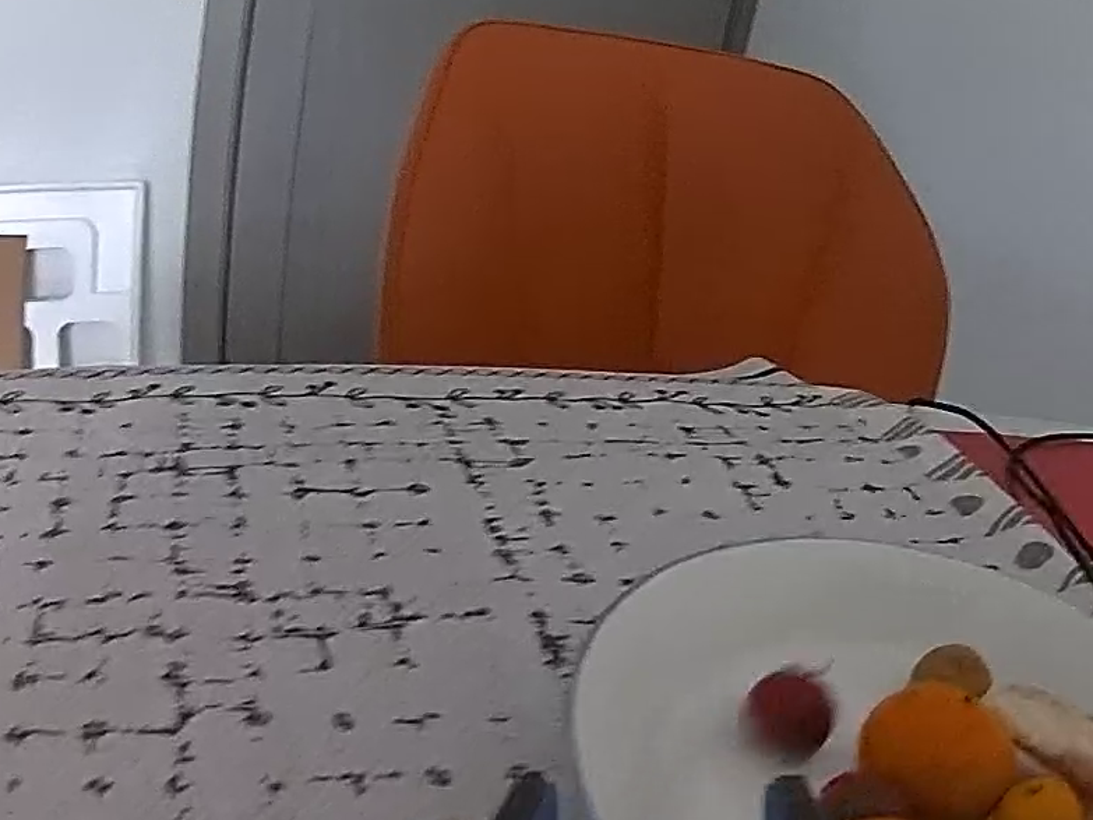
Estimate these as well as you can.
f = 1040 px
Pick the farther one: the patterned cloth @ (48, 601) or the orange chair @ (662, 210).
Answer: the orange chair
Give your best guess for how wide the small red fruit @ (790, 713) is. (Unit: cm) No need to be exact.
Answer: 3 cm
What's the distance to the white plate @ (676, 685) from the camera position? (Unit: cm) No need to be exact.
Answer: 27 cm
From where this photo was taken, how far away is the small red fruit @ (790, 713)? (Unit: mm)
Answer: 277 mm
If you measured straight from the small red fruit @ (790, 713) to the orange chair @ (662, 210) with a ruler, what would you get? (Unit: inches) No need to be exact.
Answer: 23 in
